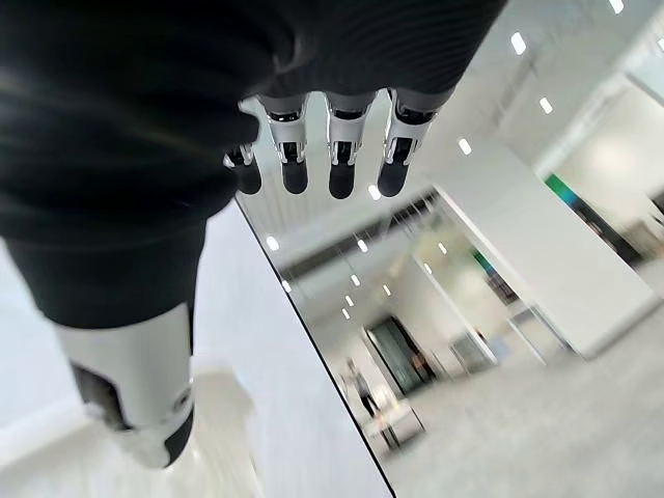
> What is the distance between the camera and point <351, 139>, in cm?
15.5
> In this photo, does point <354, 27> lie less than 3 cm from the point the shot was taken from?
Nope
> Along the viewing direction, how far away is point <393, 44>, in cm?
6.4
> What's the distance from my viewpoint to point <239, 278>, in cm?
68.4
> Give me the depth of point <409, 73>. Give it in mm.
73
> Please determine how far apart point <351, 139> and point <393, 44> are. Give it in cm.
9.3
